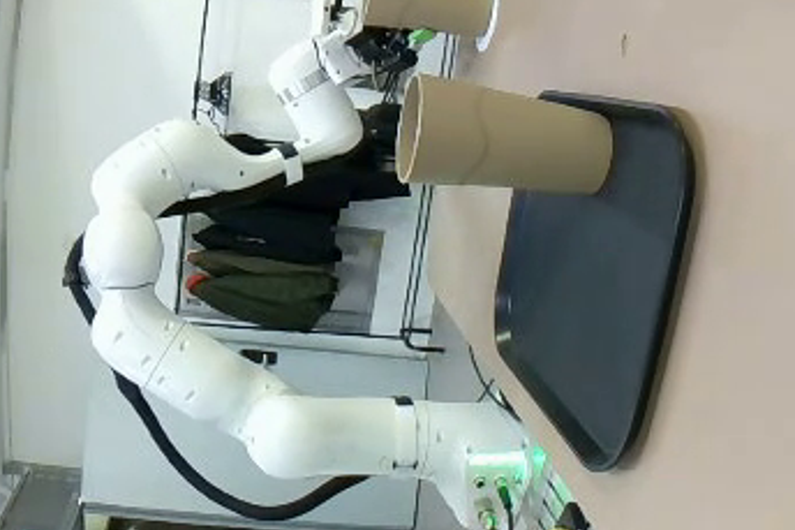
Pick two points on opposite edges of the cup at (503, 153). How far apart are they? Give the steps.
Real span ~ 7.1 cm
Opposite edges: (501, 186), (508, 94)
Span in pixels = sqrt((508 - 501)**2 + (186 - 94)**2) = 92 px
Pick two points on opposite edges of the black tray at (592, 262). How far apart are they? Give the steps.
Real span ~ 26.7 cm
Opposite edges: (561, 432), (621, 100)
Span in pixels = sqrt((621 - 561)**2 + (432 - 100)**2) = 337 px
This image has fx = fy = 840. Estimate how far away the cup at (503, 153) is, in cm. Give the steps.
Depth = focal length * real span / span in pixels = 840 * 7.1 / 92 = 64.8 cm
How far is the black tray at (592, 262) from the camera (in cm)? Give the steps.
Depth = focal length * real span / span in pixels = 840 * 26.7 / 337 = 66.6 cm
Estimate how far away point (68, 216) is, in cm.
426.2
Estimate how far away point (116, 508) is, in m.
4.539
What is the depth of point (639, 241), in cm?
57.0
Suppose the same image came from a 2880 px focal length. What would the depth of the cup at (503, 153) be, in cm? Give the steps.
Depth = focal length * real span / span in pixels = 2880 * 7.1 / 92 = 222.3 cm
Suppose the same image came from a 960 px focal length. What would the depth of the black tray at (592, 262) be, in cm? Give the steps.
Depth = focal length * real span / span in pixels = 960 * 26.7 / 337 = 76.1 cm
